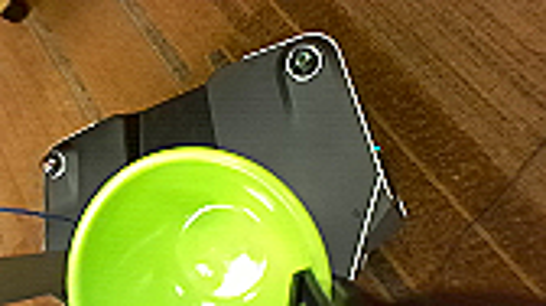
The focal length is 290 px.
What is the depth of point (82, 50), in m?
0.965
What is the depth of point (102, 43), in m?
0.940
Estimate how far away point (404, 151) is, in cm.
63.6
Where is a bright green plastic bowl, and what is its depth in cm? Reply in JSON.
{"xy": [196, 236], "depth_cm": 15.5}
